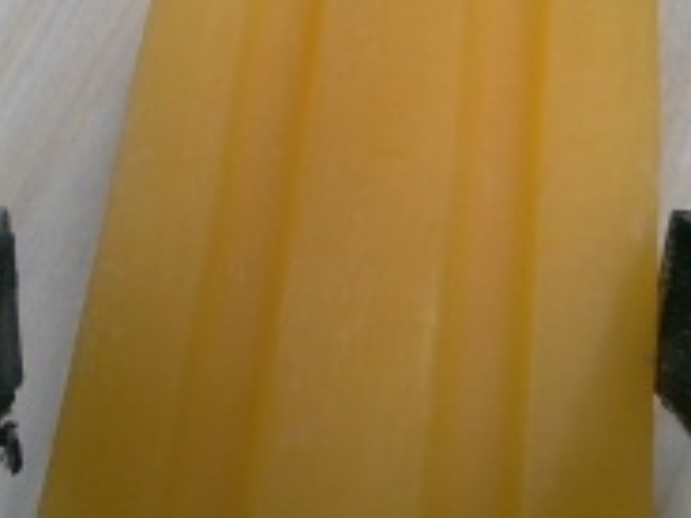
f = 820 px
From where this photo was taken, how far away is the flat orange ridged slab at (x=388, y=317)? The camera is 10.2 centimetres from the flat orange ridged slab at (x=388, y=317).
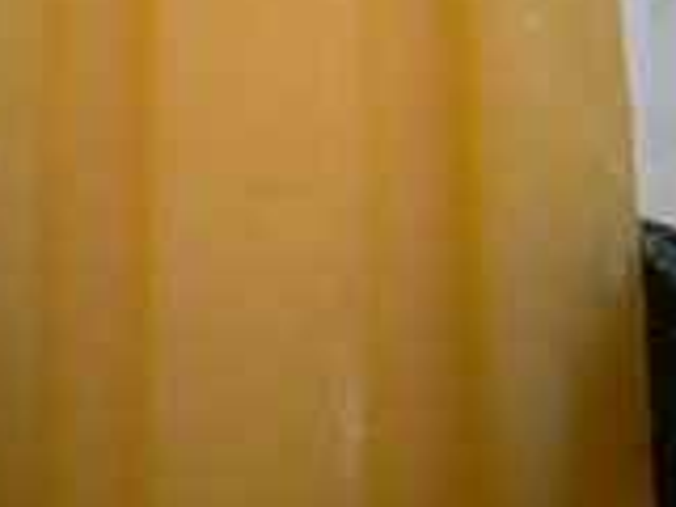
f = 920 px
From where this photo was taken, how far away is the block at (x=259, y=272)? The camera is 7.8 centimetres from the block at (x=259, y=272).
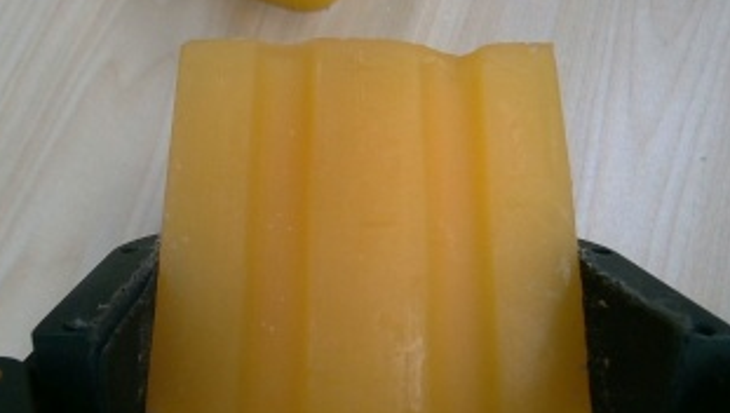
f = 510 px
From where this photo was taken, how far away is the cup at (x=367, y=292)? The camera is 7.7 centimetres from the cup at (x=367, y=292).
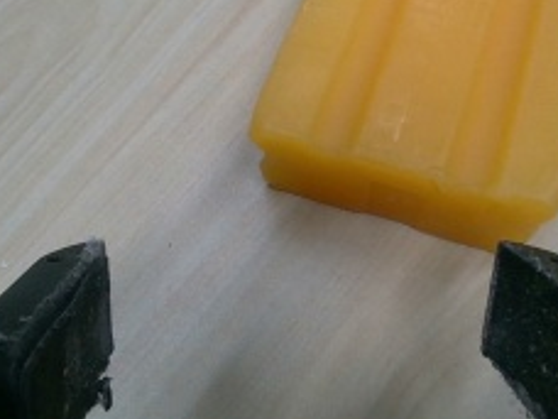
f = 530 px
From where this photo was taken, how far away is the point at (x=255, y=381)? The camera is 13.2 centimetres from the point at (x=255, y=381).
